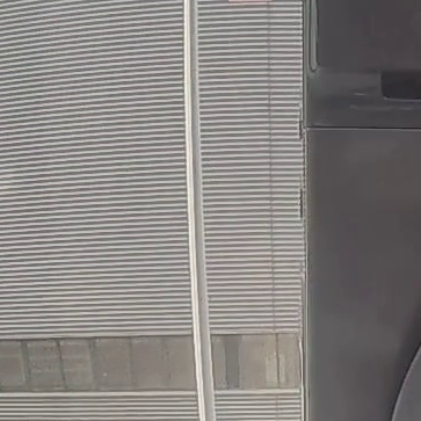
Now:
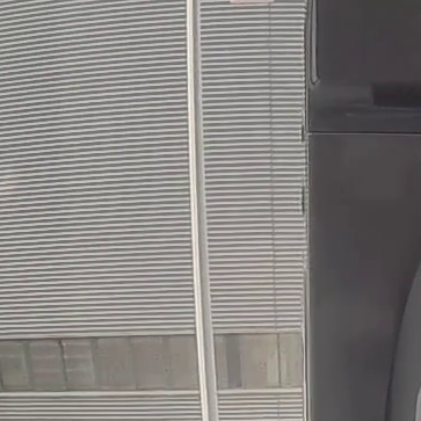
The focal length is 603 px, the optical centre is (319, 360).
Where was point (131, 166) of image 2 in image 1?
[124, 165]
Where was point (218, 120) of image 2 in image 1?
[215, 118]
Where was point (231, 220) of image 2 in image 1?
[228, 220]
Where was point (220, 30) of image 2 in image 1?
[218, 27]
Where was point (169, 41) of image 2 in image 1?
[165, 39]
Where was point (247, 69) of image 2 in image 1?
[244, 64]
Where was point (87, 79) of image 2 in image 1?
[77, 75]
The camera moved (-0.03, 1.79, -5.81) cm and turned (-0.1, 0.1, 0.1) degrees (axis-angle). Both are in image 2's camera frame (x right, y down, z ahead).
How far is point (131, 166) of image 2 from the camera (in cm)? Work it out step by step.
Match in image 1: (124, 165)
Lens distortion: too large to triangulate
Estimated depth: about 108.3 cm
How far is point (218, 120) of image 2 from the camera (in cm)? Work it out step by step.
Match in image 1: (215, 118)
Lens distortion: too large to triangulate
Estimated depth: about 106.1 cm
